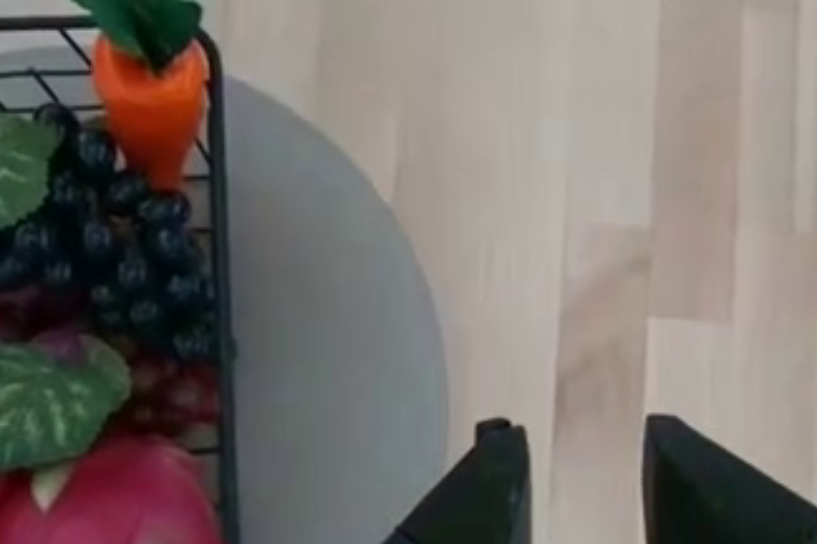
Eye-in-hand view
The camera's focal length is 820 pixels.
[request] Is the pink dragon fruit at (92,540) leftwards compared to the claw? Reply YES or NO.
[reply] YES
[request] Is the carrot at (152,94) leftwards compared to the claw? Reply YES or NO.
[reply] YES
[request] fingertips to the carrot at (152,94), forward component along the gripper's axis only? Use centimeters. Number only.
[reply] 21
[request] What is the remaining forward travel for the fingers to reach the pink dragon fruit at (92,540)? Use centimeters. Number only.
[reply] 17
